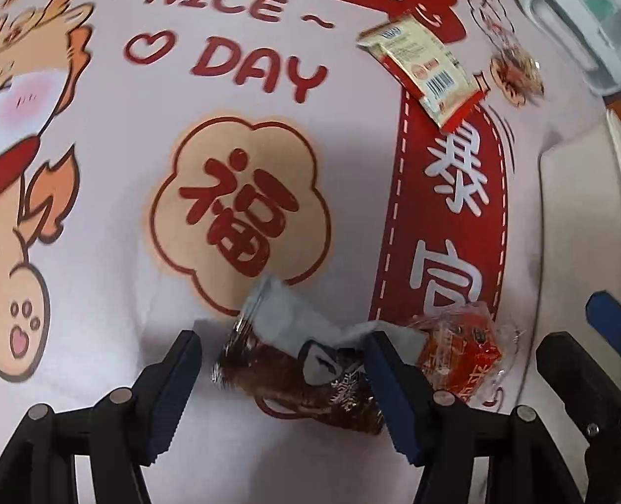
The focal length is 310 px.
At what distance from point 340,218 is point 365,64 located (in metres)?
0.101

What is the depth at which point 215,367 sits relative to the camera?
11.8cm

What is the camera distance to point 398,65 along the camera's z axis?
150mm

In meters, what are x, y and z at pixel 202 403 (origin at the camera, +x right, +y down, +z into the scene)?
(-0.046, 0.066, 0.114)

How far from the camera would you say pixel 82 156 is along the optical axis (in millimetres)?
109

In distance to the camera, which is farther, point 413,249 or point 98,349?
point 413,249

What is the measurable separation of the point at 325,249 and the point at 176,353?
0.254ft

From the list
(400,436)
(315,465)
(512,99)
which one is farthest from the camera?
(512,99)

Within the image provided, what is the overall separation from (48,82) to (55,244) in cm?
10.1

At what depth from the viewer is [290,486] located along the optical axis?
120 mm

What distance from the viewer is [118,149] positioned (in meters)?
0.115

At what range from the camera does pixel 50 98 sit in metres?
0.104

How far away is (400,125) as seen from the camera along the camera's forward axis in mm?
157

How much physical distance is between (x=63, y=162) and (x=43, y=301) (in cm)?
6.8

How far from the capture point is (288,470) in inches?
4.76

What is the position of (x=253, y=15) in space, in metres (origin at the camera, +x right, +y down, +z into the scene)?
(-0.030, -0.144, 0.141)

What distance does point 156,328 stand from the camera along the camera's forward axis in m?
0.113

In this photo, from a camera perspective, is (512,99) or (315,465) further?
(512,99)

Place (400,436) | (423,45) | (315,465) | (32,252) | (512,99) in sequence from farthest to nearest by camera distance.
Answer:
1. (512,99)
2. (423,45)
3. (315,465)
4. (32,252)
5. (400,436)

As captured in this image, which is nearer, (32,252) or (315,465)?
(32,252)

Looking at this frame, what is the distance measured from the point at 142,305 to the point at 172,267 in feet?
0.070

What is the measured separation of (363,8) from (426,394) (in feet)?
0.767

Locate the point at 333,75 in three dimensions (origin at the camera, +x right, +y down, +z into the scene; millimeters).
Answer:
(15, -98, 149)
